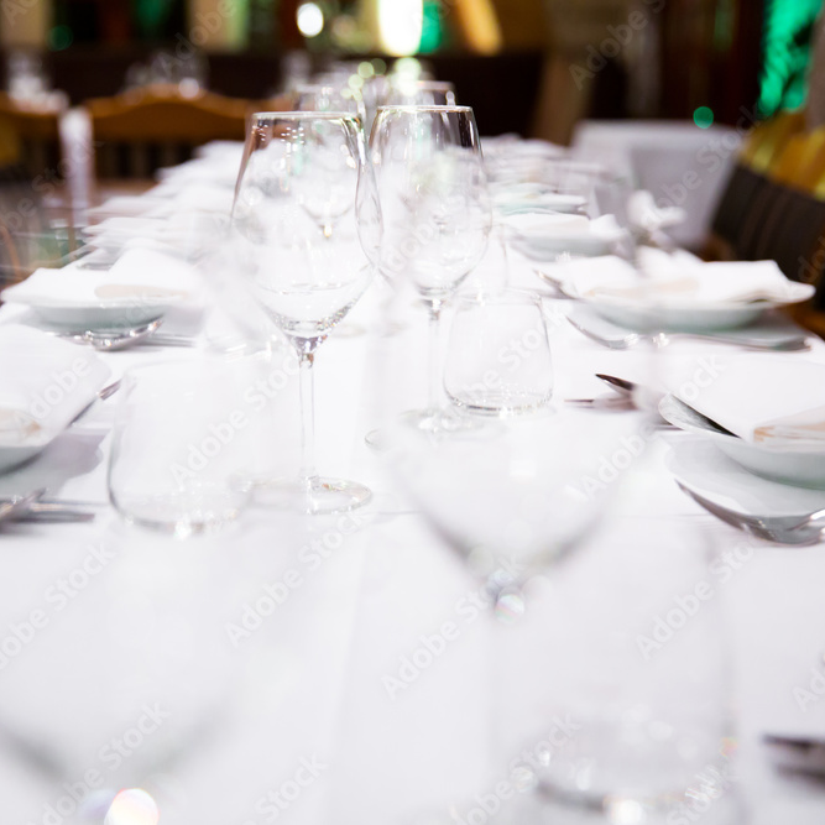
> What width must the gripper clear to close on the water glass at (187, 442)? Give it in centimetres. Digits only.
7.4
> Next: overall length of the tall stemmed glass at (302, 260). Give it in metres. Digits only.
0.224
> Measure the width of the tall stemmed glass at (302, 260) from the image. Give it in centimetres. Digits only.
6.6
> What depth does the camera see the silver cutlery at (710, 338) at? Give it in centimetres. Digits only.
129.7
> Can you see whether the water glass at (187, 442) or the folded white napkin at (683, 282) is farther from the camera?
folded white napkin
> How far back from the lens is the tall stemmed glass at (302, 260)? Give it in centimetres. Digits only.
92.7
